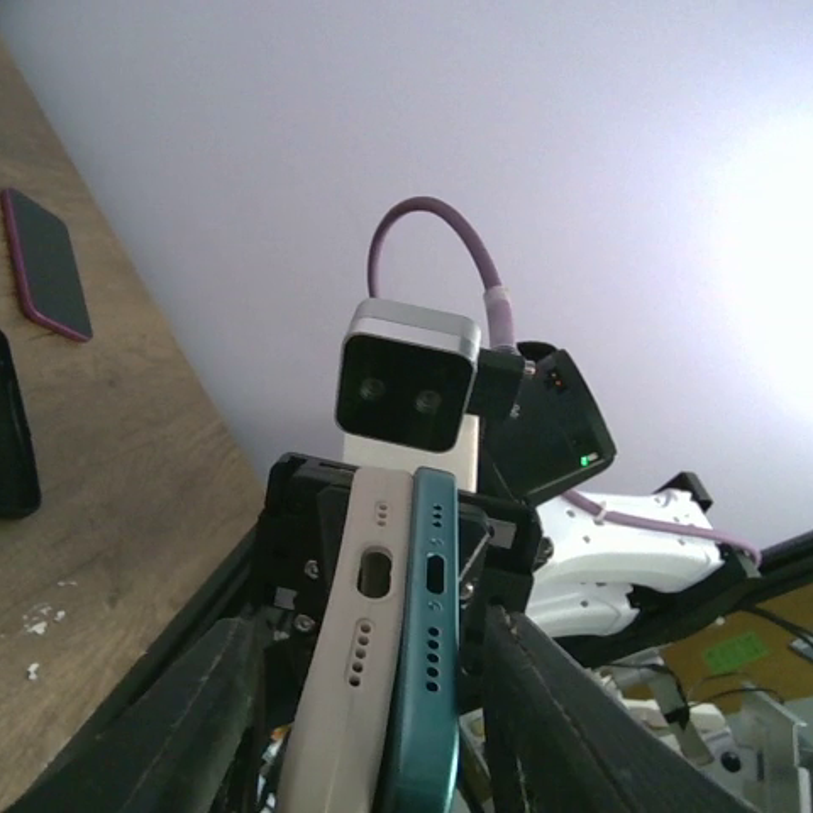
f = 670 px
the white case at pixel (337,735) vertical offset from gripper line, gripper frame (cm; use signs: + is down):
0.2
